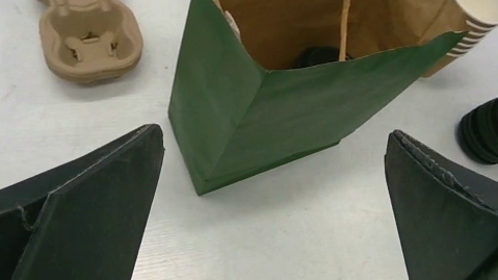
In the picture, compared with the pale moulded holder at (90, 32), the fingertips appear lower.
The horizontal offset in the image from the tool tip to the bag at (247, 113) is 0.025 metres left.
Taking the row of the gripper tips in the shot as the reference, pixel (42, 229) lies below it.
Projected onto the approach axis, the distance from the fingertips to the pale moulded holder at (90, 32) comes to 0.292 metres.
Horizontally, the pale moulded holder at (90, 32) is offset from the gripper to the left.
